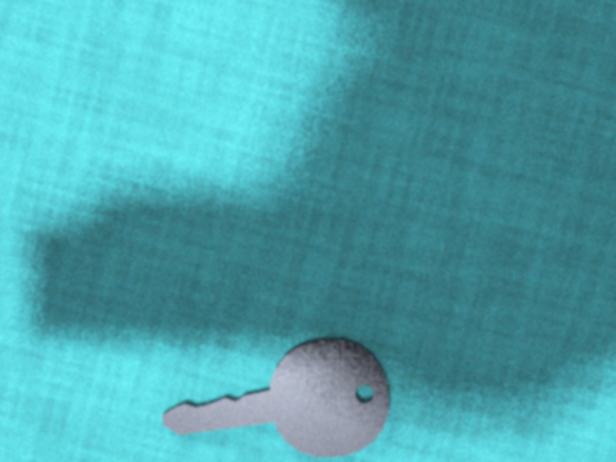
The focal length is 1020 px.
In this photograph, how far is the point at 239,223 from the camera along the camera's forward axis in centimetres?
21.7

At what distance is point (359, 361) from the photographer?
21.6 cm

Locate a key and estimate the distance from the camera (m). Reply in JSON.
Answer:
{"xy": [305, 401], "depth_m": 0.218}

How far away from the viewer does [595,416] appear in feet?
0.716

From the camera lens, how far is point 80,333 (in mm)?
223

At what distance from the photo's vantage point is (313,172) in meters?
0.215

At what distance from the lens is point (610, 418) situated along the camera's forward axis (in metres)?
0.218

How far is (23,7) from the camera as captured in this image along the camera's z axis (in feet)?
0.702

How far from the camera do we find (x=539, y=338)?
0.711ft
